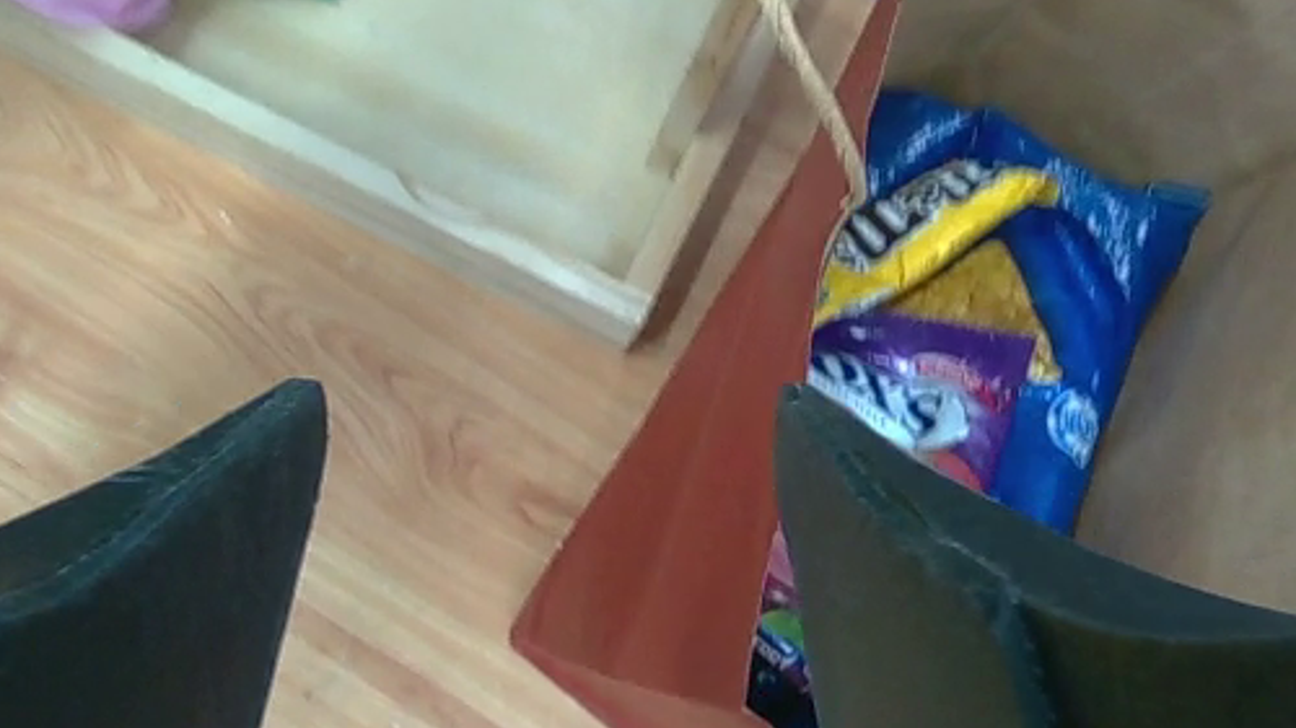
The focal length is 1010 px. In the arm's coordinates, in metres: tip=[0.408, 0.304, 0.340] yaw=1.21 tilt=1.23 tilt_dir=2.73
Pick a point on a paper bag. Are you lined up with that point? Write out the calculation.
Paper bag: pixel (1180, 11)
Going straight down, the gripper lands at: (474, 569)
Offset right in the image: about 0.228 m
Offset up in the image: about 0.174 m
Image right, in the arm's axes = (cos(yaw), sin(yaw)) = (cos(1.21), sin(1.21)) = (0.353, 0.936)
Image up, in the arm's axes = (-sin(yaw), cos(yaw)) = (-0.936, 0.353)
Move = offset right * image right + offset up * image up = 0.228 * (0.353, 0.936) + 0.174 * (-0.936, 0.353) = (-0.082, 0.275) m
New position = tip + move = (0.408, 0.304) + (-0.082, 0.275) = (0.326, 0.579) m
Distance to move = sqrt((-0.082)^2 + 0.275^2) = 0.287 m
Lined up (within 0.02 m)? 0.287 >= 0.02, so no
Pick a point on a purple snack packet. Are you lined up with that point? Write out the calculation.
Purple snack packet: pixel (934, 387)
Going straight down, the gripper lands at: (474, 569)
Offset right in the image: about 0.167 m
Offset up in the image: about 0.061 m
Image right, in the arm's axes = (cos(yaw), sin(yaw)) = (cos(1.21), sin(1.21)) = (0.353, 0.936)
Image up, in the arm's axes = (-sin(yaw), cos(yaw)) = (-0.936, 0.353)
Move = offset right * image right + offset up * image up = 0.167 * (0.353, 0.936) + 0.061 * (-0.936, 0.353) = (0.002, 0.178) m
New position = tip + move = (0.408, 0.304) + (0.002, 0.178) = (0.410, 0.482) m
Distance to move = sqrt(0.002^2 + 0.178^2) = 0.178 m
Lined up (within 0.02 m)? 0.178 >= 0.02, so no
